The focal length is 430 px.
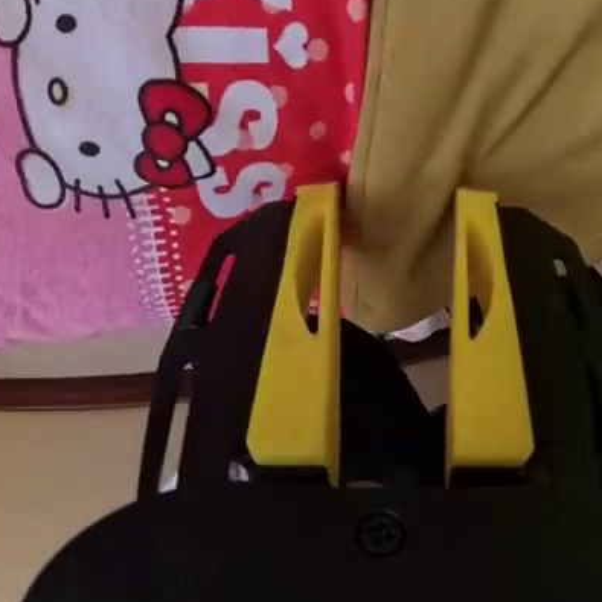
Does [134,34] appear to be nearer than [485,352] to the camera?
No

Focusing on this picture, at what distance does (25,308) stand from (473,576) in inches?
7.91

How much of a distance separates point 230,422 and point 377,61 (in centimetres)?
11.3

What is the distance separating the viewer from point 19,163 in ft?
0.444

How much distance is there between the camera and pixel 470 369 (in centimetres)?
7.5

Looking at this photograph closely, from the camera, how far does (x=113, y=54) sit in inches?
4.71

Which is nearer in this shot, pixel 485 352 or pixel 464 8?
pixel 485 352

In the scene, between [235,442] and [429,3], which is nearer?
[235,442]

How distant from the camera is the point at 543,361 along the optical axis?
0.235 feet

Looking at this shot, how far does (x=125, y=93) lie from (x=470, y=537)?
0.486 ft

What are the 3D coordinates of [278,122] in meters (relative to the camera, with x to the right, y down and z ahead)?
(-0.010, -0.061, 0.141)

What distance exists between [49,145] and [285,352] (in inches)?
4.59

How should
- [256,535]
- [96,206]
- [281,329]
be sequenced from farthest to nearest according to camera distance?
[96,206] → [281,329] → [256,535]

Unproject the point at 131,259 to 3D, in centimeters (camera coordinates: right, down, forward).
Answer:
(-6.9, -1.4, 17.1)

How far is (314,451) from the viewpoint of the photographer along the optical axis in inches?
2.78

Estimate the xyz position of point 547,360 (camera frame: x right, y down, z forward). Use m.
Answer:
(0.045, 0.013, 0.072)

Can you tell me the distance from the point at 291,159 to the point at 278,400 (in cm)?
10.0

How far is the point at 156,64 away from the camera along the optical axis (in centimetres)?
12.4

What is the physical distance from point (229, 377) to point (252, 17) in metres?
0.109

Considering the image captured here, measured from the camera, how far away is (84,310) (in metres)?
0.189

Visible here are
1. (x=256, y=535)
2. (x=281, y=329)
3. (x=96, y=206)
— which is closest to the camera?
(x=256, y=535)

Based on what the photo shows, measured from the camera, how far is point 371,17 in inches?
4.59

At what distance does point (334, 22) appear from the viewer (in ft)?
0.396
